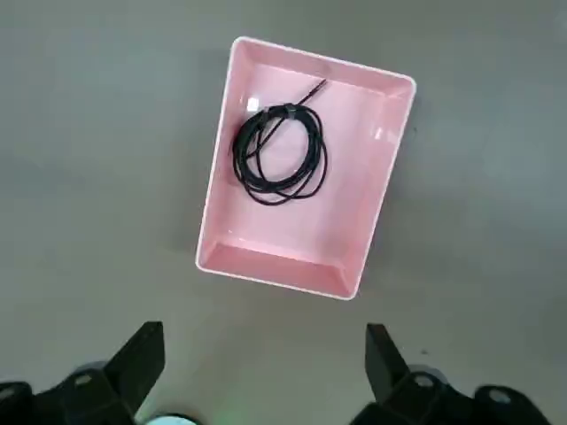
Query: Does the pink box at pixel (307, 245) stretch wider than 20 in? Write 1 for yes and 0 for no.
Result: 0
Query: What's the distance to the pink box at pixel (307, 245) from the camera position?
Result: 60 cm
